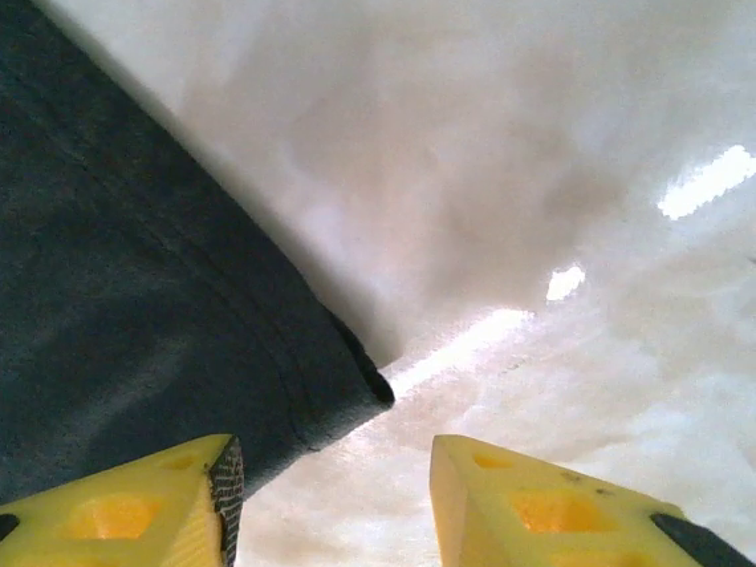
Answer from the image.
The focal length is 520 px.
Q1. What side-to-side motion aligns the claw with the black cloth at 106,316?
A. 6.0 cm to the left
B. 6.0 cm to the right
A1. A

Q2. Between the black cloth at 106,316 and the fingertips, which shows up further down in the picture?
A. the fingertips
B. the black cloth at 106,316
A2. A

